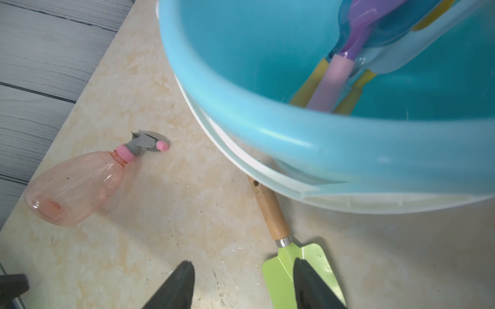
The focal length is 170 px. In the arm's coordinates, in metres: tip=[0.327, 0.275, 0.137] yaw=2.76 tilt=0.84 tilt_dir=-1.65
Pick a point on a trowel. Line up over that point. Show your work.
Trowel: at (282, 242)
Where the gripper would land: (276, 245)
Error right in the picture ≈ 0.007 m
Error up in the picture ≈ 0.003 m
Picture right, in the arm's axes = (cos(yaw), sin(yaw)) = (cos(2.76), sin(2.76)) = (-0.928, 0.372)
Picture up, in the arm's axes = (-sin(yaw), cos(yaw)) = (-0.372, -0.928)
Move = error right · picture right + error up · picture up = 0.007 · (-0.928, 0.372) + 0.003 · (-0.372, -0.928) = (-0.008, 0.000) m
New position = tip + move = (0.327, 0.275) + (-0.008, 0.000) = (0.319, 0.275) m
Distance to move = √((-0.008)² + 0.000²) = 0.008 m
Lined up to begin with (within 0.02 m)? 0.008 < 0.02, so yes
